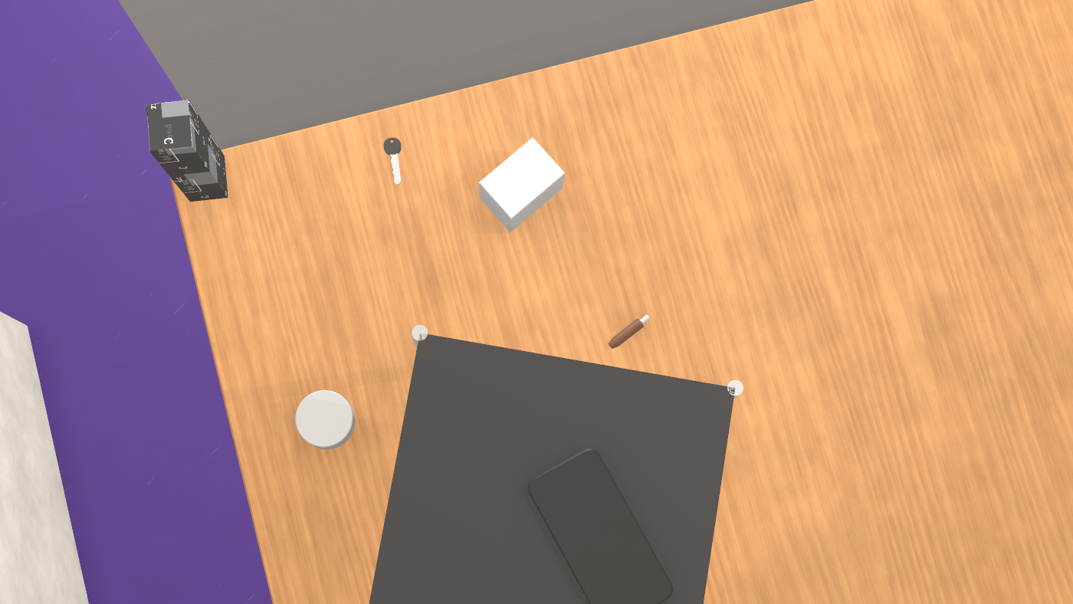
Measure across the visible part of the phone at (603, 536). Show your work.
Physical size: about 7.0 cm
Edges: (564, 558), (635, 519)
Size in the image = sqrt((635 - 564)^2 + (558 - 519)^2) = 81 px
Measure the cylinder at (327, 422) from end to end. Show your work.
Physical size: about 6.1 cm
Edges: (304, 398), (346, 441)
Size in the image = sqrt((346 - 304)^2 + (441 - 398)^2) = 60 px
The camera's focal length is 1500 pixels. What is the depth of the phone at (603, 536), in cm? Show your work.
Distance = focal length * physical size / size in the image = 1500 * 7.0 / 81 = 129.6 cm
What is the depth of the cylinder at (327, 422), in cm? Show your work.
Distance = focal length * physical size / size in the image = 1500 * 6.1 / 60 = 152.5 cm
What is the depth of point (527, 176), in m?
1.537
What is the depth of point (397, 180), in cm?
159.5
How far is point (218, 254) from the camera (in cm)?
157.7
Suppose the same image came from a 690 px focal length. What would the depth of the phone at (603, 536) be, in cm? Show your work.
Distance = focal length * physical size / size in the image = 690 * 7.0 / 81 = 59.6 cm
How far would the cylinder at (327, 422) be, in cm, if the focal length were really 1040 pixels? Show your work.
Distance = focal length * physical size / size in the image = 1040 * 6.1 / 60 = 105.7 cm
